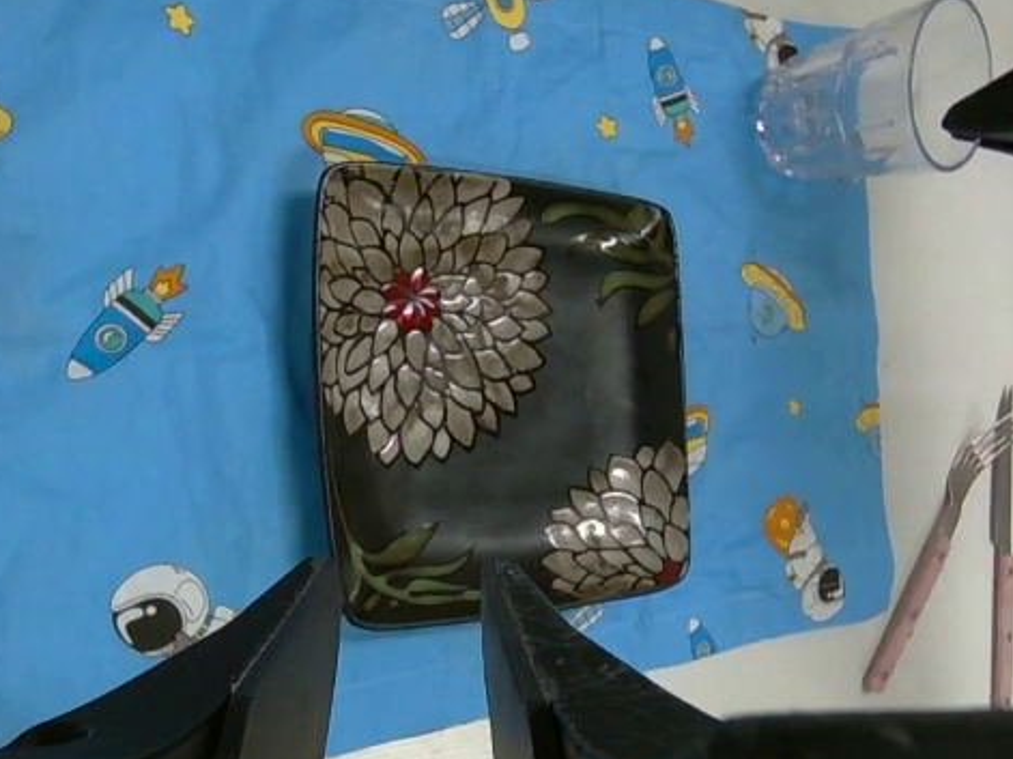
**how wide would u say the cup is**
Roughly 73 millimeters.

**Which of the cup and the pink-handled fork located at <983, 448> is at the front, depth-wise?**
The cup, by the look of it.

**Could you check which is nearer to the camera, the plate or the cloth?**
It's the cloth.

